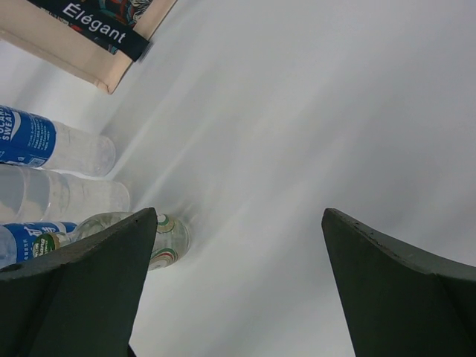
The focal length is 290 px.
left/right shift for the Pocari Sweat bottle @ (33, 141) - 24.0 cm to the left.
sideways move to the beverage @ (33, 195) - 21.5 cm to the left.
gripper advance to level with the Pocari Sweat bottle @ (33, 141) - 16.4 cm.
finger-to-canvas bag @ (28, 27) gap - 39.6 cm.
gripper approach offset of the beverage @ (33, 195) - 9.6 cm.
